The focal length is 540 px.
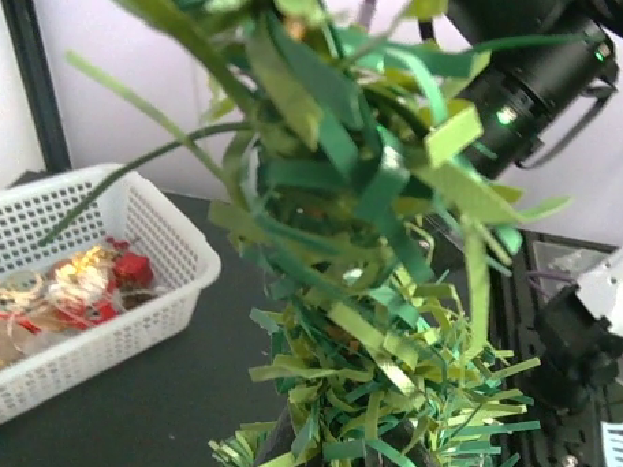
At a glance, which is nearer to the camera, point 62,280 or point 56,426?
point 56,426

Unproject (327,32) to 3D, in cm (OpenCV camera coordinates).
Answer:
(0.2, -2.8, 7.4)

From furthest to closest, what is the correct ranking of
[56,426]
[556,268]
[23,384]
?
1. [556,268]
2. [56,426]
3. [23,384]

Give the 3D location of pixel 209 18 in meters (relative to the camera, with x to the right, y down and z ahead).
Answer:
(-0.013, -0.029, 0.072)

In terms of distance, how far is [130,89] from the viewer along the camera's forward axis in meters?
0.816

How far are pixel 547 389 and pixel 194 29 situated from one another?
60.1 cm

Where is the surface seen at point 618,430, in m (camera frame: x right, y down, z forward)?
(0.344, 0.222, 0.576)

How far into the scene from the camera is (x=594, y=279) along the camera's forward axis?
0.505 m

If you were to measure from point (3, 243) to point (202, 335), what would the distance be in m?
0.261

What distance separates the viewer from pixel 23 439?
0.530 metres

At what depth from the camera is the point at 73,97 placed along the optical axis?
85.1 cm

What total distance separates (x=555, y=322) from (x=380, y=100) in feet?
1.727

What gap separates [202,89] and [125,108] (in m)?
0.139

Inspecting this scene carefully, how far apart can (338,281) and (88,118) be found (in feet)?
2.909

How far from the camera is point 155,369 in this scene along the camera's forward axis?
0.600 m

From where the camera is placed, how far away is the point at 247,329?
0.652m

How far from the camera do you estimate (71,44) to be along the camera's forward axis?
794mm

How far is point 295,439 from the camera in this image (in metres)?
0.073

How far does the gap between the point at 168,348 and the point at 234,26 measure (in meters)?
0.592

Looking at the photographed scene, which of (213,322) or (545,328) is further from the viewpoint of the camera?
(213,322)

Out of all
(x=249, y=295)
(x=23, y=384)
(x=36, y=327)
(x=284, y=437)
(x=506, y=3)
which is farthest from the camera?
(x=249, y=295)

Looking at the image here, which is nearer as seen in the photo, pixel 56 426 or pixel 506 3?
pixel 506 3

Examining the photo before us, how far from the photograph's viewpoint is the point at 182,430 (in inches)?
21.55
